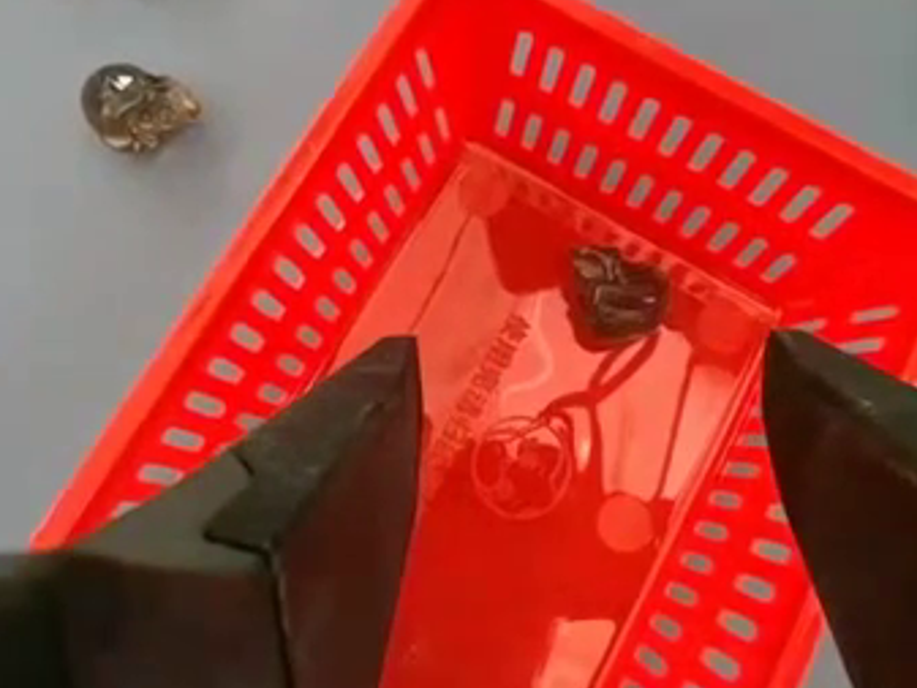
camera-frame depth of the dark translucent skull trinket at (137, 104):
8 inches
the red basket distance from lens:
8 inches
